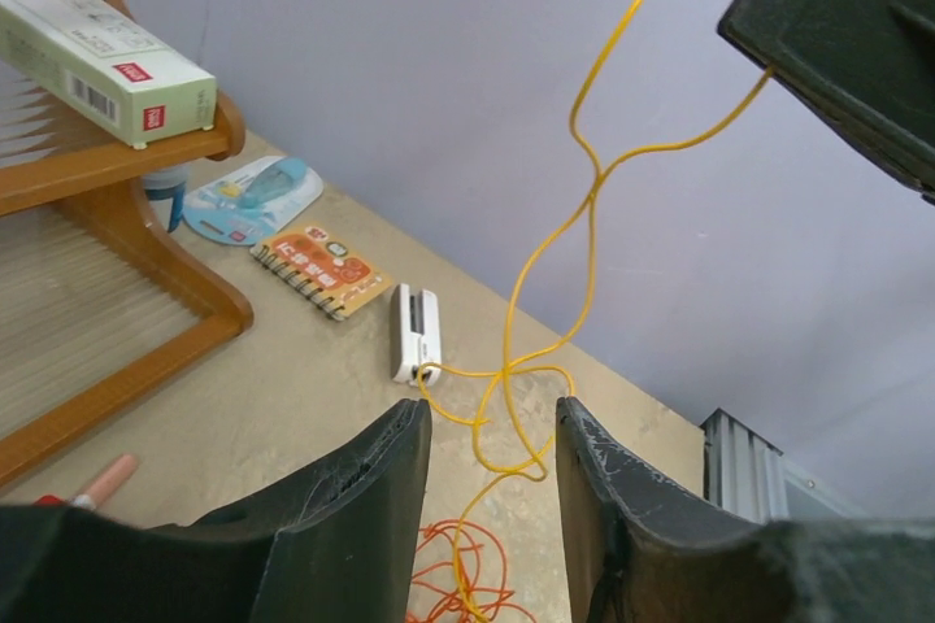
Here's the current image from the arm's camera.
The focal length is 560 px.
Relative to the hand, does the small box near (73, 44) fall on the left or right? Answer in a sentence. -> For alignment with the small box, the direction of travel is left.
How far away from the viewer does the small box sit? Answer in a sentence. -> The small box appears at a camera distance of 27.1 centimetres.
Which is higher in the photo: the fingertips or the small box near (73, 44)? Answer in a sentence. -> The small box near (73, 44) is higher in the photo.
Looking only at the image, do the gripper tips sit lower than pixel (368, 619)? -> No.
